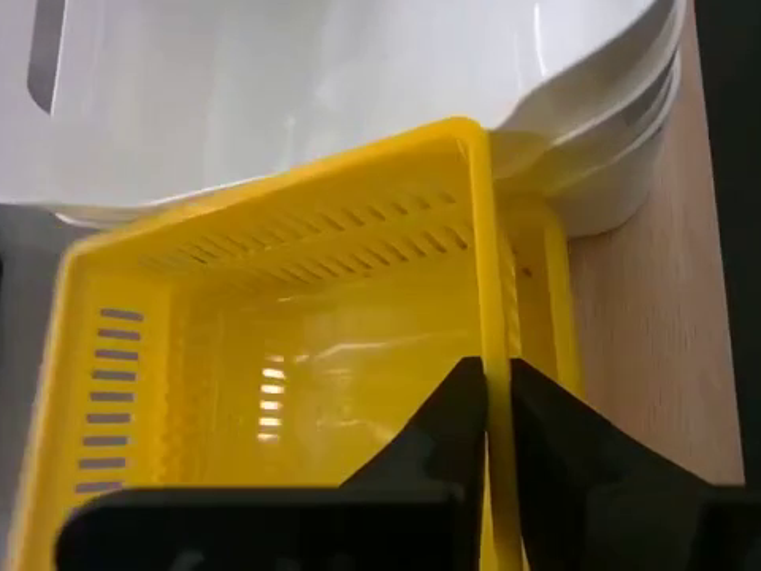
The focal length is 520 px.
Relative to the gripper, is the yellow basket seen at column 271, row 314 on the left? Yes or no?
Yes

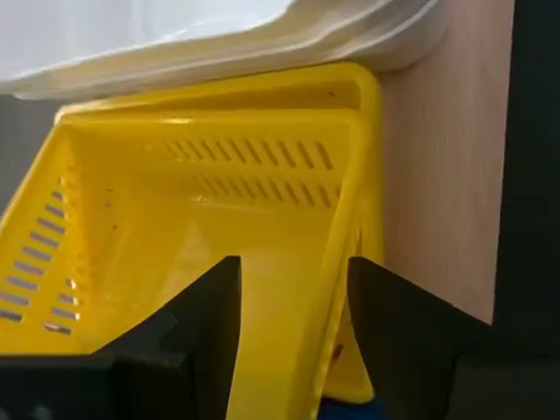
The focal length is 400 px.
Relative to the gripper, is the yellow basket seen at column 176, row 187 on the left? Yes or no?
Yes

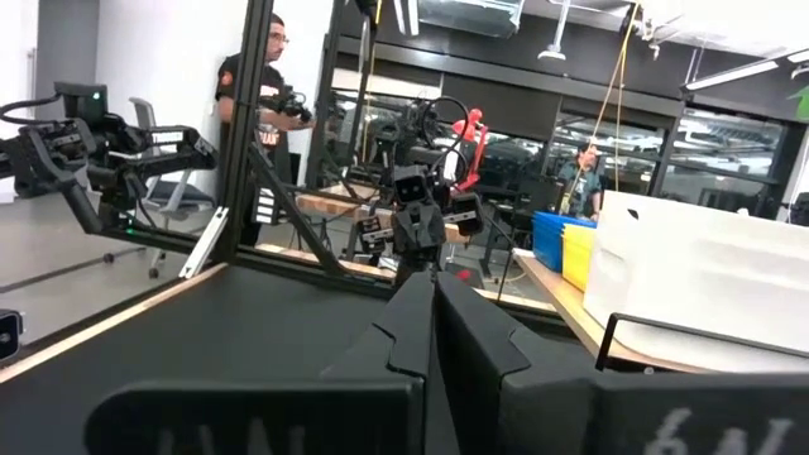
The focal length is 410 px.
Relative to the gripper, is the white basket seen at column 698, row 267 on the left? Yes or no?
No

